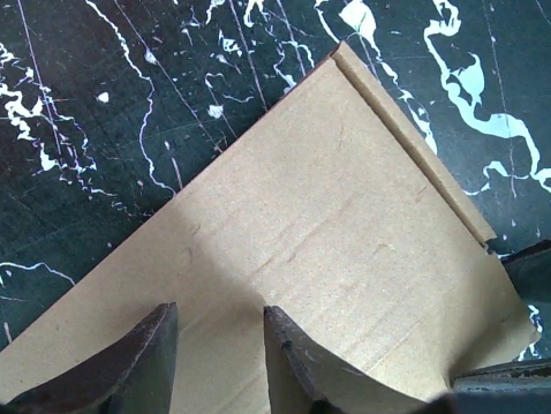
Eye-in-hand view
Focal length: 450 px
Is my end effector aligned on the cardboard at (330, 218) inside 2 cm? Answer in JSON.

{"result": false}

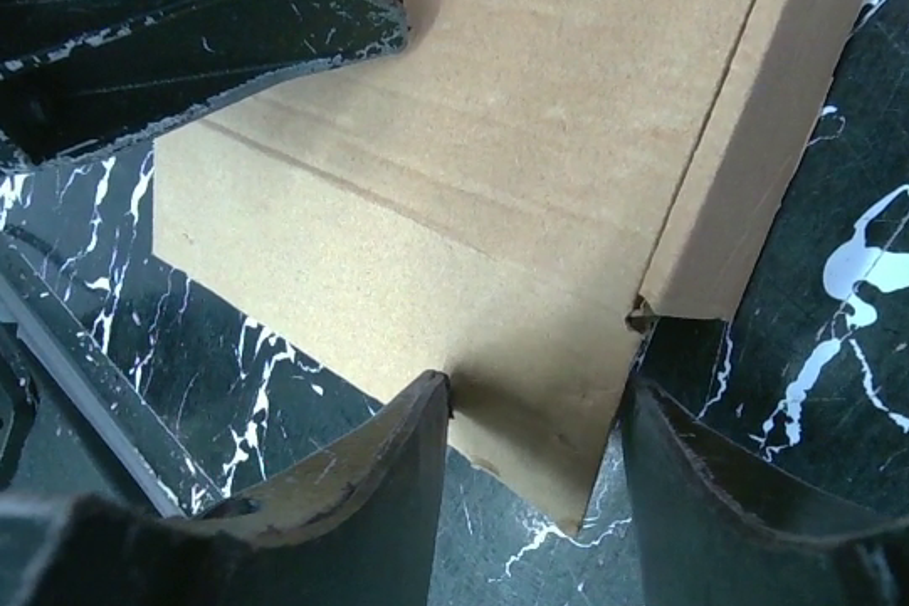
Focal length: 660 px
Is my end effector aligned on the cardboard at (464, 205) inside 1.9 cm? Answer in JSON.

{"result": false}

